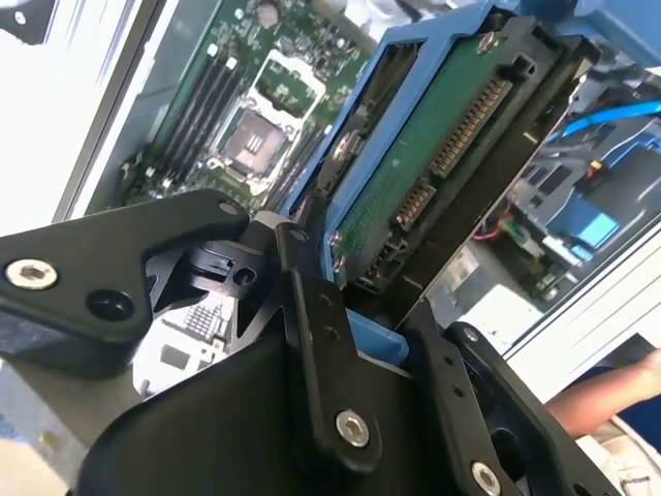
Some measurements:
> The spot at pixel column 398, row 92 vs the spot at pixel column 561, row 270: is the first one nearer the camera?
Yes
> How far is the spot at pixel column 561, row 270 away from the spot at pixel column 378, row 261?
0.354 m
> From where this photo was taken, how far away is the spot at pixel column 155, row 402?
0.063 m
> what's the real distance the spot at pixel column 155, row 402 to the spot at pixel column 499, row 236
0.450 m
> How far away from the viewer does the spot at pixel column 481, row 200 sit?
0.101 m
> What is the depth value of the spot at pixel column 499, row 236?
0.455 m
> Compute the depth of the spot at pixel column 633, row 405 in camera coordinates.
0.889 m
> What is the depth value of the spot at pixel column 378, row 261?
0.110 m
